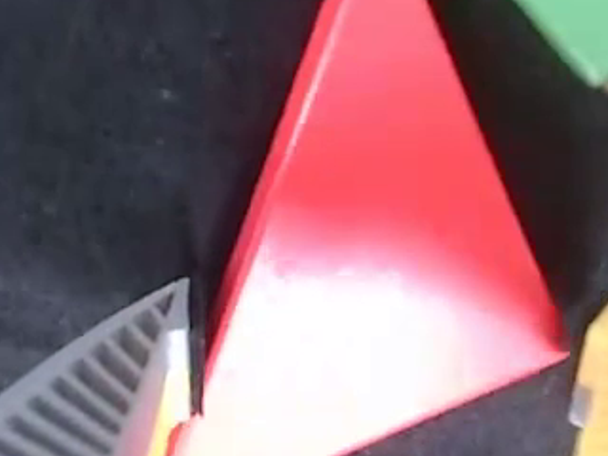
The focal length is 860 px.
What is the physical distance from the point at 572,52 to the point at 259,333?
5.3 centimetres

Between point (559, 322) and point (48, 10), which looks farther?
point (559, 322)

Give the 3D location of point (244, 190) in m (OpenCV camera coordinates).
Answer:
(-0.008, -0.005, 0.114)

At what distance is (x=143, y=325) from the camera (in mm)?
113

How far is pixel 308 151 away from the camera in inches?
4.26

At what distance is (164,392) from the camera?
0.363ft

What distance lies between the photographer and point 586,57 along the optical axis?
0.348 ft

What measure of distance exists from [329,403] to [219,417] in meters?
0.016

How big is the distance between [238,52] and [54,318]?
0.152ft

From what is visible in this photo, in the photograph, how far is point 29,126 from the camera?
107mm

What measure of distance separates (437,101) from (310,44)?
0.018 meters

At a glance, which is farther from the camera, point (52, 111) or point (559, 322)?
point (559, 322)

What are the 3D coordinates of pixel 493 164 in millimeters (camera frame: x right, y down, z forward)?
(25, -8, 115)

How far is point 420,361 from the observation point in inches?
4.88

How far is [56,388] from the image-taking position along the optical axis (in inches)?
3.94

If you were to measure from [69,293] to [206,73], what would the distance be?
37 millimetres

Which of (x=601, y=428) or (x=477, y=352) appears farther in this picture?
(x=477, y=352)

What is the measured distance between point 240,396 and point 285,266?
0.068 ft

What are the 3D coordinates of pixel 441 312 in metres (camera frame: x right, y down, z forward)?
(0.019, 0.011, 0.121)

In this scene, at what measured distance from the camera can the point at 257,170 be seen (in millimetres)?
113

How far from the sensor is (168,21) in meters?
0.102
